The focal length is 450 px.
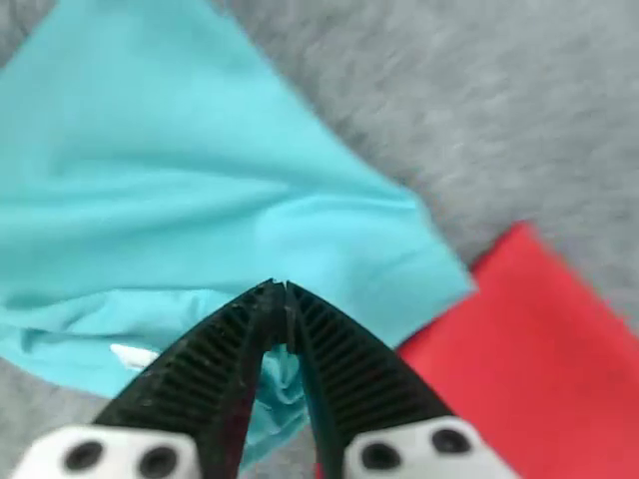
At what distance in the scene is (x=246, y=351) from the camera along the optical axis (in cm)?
10.1

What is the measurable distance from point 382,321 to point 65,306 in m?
0.123

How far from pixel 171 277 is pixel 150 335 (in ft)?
0.082

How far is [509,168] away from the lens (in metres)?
0.189

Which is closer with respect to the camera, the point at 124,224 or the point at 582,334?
the point at 124,224

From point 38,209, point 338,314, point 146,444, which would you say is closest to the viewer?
point 146,444

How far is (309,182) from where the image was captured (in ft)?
0.556

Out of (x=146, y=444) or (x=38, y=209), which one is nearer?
(x=146, y=444)

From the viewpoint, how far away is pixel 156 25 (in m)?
0.158

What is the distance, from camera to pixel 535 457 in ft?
0.690

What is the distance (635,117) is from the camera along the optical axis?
0.619ft

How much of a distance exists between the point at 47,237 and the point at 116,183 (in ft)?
0.107

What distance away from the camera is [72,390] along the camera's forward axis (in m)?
0.196

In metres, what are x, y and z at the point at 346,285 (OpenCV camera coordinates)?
(0.013, 0.021, 0.180)

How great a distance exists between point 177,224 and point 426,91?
109mm

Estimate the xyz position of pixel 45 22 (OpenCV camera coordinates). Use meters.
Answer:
(-0.093, -0.073, 0.156)

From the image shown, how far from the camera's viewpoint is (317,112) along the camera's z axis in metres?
0.175

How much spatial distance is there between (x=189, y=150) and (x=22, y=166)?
0.060 m

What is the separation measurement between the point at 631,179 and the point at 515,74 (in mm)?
72

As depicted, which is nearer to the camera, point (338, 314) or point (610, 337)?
point (338, 314)

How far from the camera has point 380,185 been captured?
172mm

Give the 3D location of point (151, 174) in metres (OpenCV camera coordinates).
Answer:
(-0.059, -0.022, 0.165)

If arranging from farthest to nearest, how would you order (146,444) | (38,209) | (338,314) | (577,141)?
(577,141) > (38,209) > (338,314) > (146,444)
